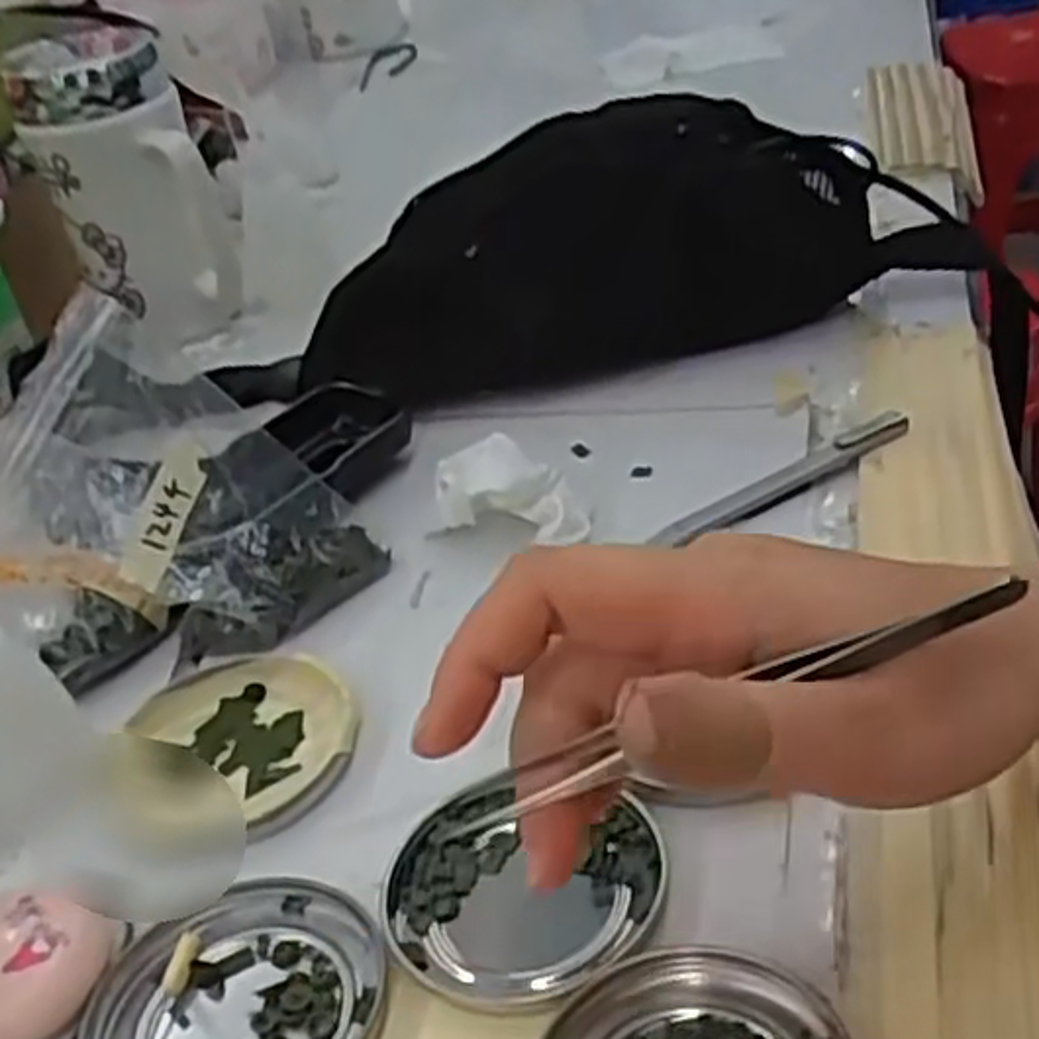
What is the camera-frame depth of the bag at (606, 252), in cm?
56.6
